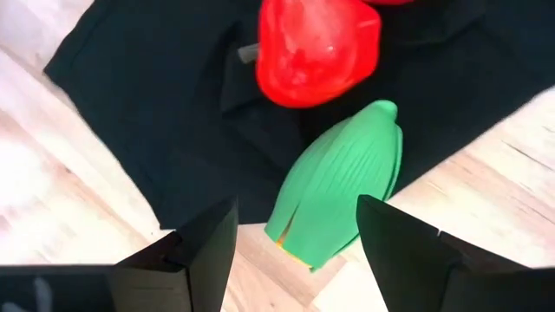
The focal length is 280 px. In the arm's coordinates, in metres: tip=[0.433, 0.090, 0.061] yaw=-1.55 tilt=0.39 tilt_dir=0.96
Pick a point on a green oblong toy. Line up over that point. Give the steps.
Green oblong toy: pixel (337, 184)
Where the gripper would land: (311, 194)
Gap right in the picture ≈ 0.011 m
Gap up in the picture ≈ 0.006 m
Picture right, in the arm's axes = (cos(yaw), sin(yaw)) = (cos(-1.55), sin(-1.55)) = (0.021, -1.000)
Picture up, in the arm's axes = (-sin(yaw), cos(yaw)) = (1.000, 0.021)
Move = gap right × picture right + gap up × picture up = 0.011 × (0.021, -1.000) + 0.006 × (1.000, 0.021) = (0.006, -0.011) m
Target = tip + move = (0.433, 0.090) + (0.006, -0.011) = (0.439, 0.079) m
Distance to move = √(0.006² + (-0.011)²) = 0.013 m
Lined up already (within 0.02 m)? 0.013 < 0.02, so yes
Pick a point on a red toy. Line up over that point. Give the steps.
Red toy: pixel (316, 45)
Where the gripper would land: (311, 194)
Gap right in the picture ≈ 0.001 m
Gap up in the picture ≈ 0.065 m
Picture right, in the arm's axes = (cos(yaw), sin(yaw)) = (cos(-1.55), sin(-1.55)) = (0.021, -1.000)
Picture up, in the arm's axes = (-sin(yaw), cos(yaw)) = (1.000, 0.021)
Move = gap right × picture right + gap up × picture up = 0.001 × (0.021, -1.000) + 0.065 × (1.000, 0.021) = (0.065, 0.000) m
Target = tip + move = (0.433, 0.090) + (0.065, 0.000) = (0.498, 0.090) m
Distance to move = √(0.065² + 0.000²) = 0.065 m
Lined up already (within 0.02 m)? 0.065 ≥ 0.02, so no
